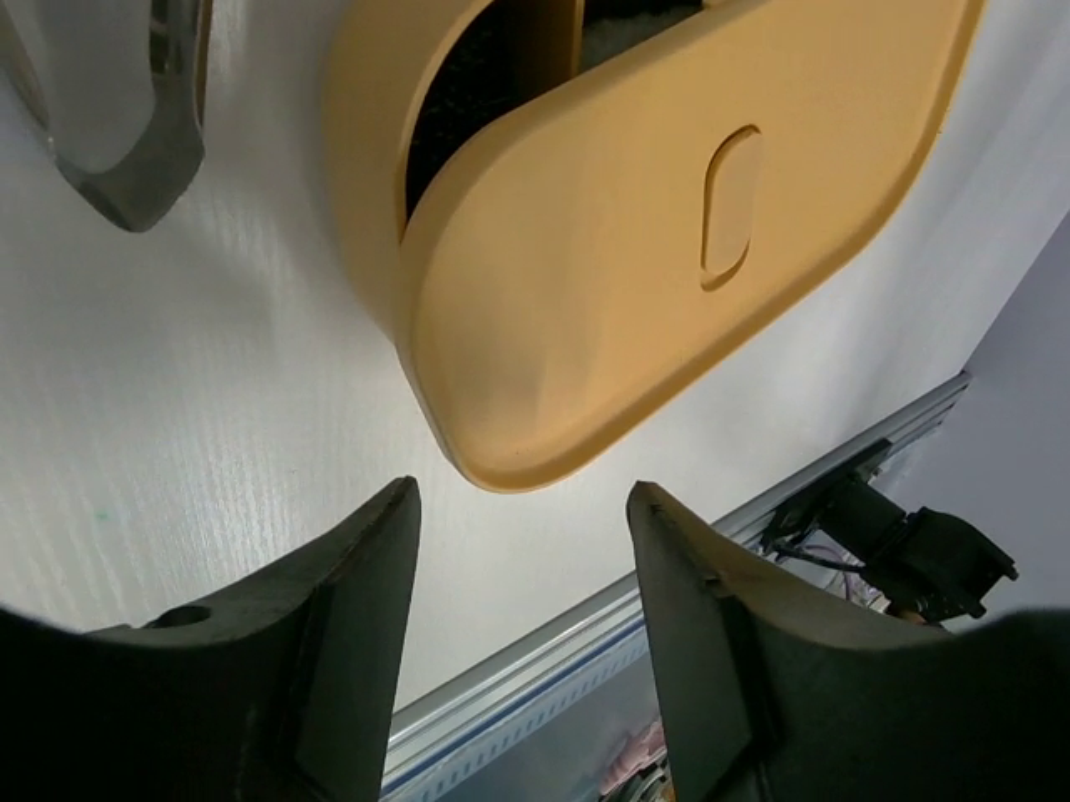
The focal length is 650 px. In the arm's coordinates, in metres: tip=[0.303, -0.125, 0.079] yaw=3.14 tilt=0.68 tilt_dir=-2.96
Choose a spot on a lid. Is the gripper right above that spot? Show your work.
Lid: pixel (669, 236)
Where the gripper would land: (487, 449)
Offset right in the picture ~ 0.055 m
Offset up in the picture ~ 0.039 m
Picture right, in the arm's axes = (cos(yaw), sin(yaw)) = (cos(3.14), sin(3.14)) = (-1.000, 0.002)
Picture up, in the arm's axes = (-sin(yaw), cos(yaw)) = (-0.002, -1.000)
Move = offset right * picture right + offset up * picture up = 0.055 * (-1.000, 0.002) + 0.039 * (-0.002, -1.000) = (-0.055, -0.039) m
Goal = tip + move = (0.303, -0.125) + (-0.055, -0.039) = (0.248, -0.164) m
Distance to move = sqrt((-0.055)**2 + (-0.039)**2) = 0.067 m
Lined up (within 0.02 m)? 0.067 >= 0.02, so no
